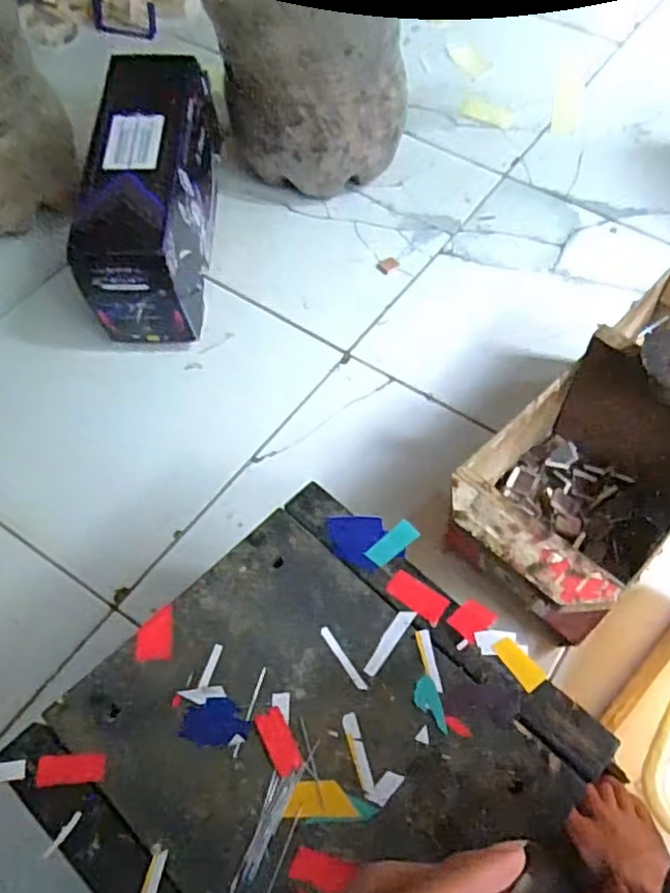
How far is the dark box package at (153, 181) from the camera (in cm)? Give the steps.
Endpoints: (159, 54), (128, 343)
Real span ~ 35.3 cm
Apparent span = sqrt((159 - 128)**2 + (343 - 54)**2) = 291 px
Focal length ~ 650 px
Depth = focal length * real span / apparent span = 650 * 35.3 / 291 = 78.8 cm
